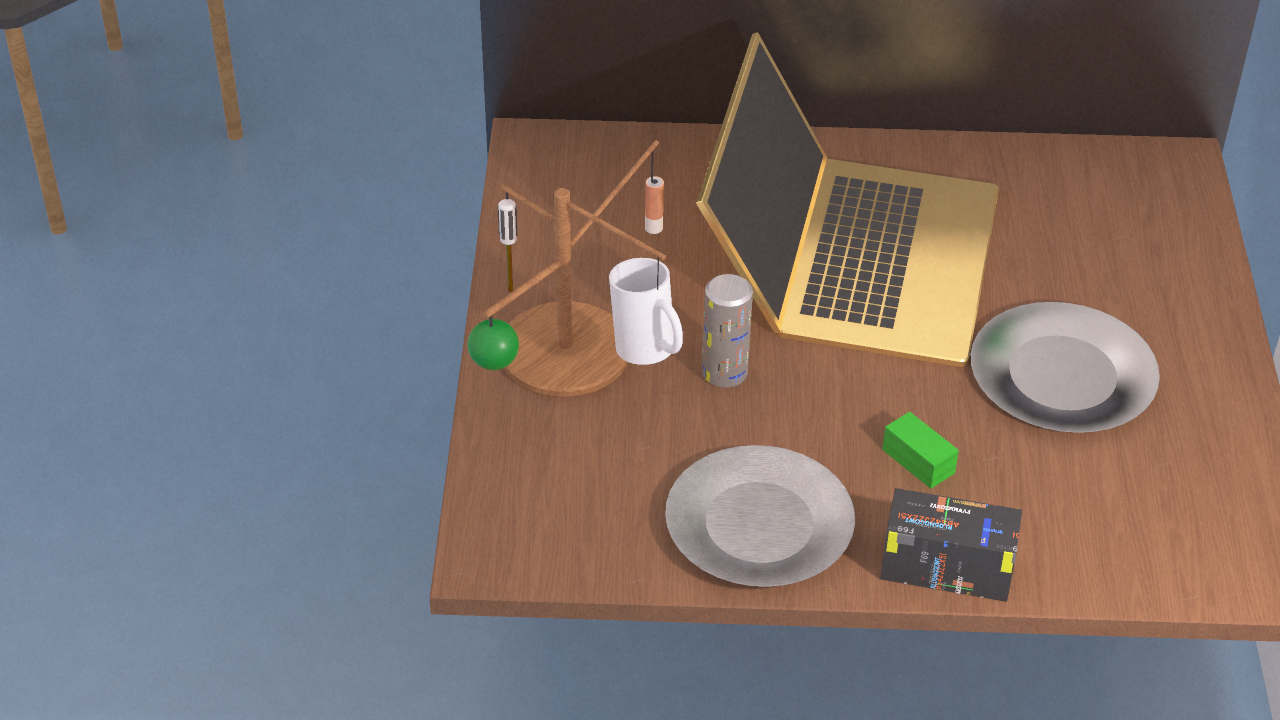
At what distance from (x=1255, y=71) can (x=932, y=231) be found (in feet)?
5.71

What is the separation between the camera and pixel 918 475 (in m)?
2.41

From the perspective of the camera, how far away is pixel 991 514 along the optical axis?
89.42 inches

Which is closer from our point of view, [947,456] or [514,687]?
[947,456]

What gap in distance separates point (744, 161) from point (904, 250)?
0.24 m

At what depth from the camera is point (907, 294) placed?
8.564 feet

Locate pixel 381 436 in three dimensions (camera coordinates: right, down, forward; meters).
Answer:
(-0.409, 0.121, 3.463)

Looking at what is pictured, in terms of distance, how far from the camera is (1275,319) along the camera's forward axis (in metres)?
3.68

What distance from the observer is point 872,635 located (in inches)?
125.35

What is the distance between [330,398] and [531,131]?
0.84 metres

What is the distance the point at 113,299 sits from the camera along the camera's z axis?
12.096ft

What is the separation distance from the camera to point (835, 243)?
2674 mm

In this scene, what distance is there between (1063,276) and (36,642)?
1.56 metres

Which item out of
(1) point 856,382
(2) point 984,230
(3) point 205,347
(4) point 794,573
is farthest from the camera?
(3) point 205,347

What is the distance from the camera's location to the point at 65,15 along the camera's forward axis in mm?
4274

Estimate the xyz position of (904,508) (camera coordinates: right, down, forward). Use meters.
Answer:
(0.275, 0.154, 2.276)

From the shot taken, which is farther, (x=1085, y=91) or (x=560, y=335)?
(x=1085, y=91)

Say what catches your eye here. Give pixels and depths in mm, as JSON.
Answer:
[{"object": "mug", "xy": [643, 312], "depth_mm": 2370}, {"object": "ball", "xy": [493, 344], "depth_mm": 2392}]
